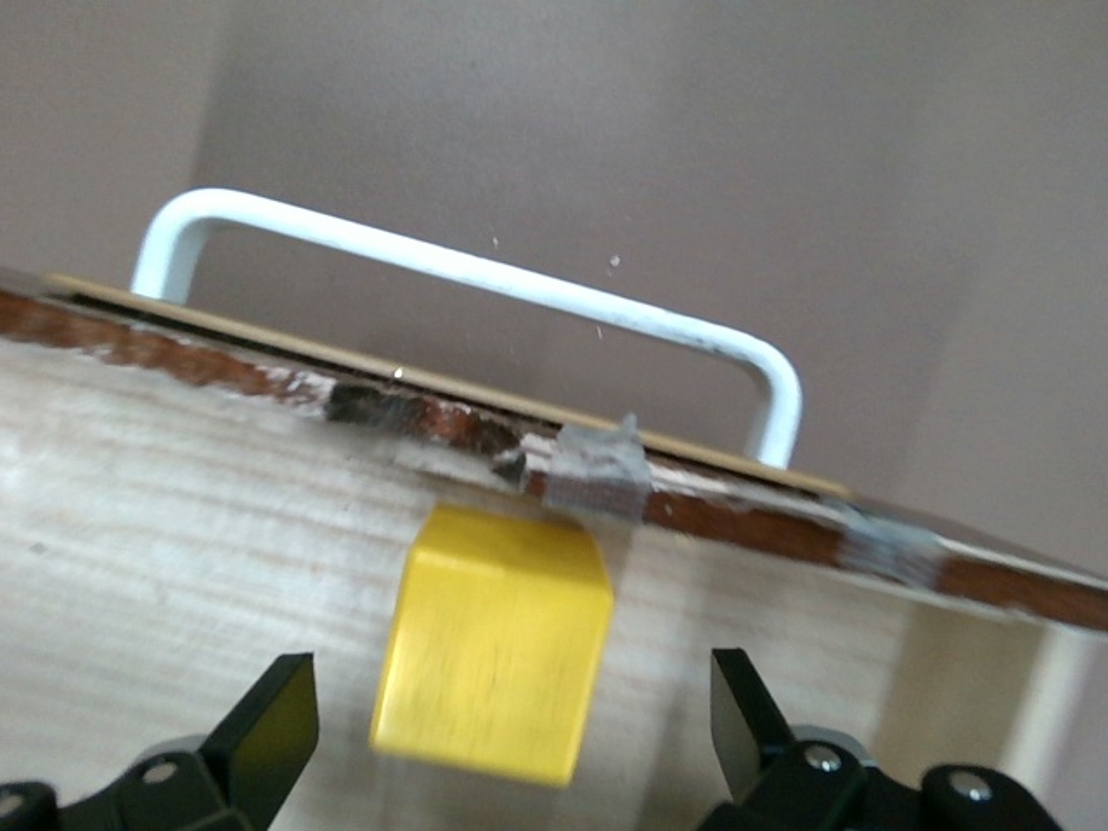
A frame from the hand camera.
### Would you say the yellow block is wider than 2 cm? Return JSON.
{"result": true}

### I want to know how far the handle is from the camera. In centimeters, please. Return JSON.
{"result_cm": 15.9}

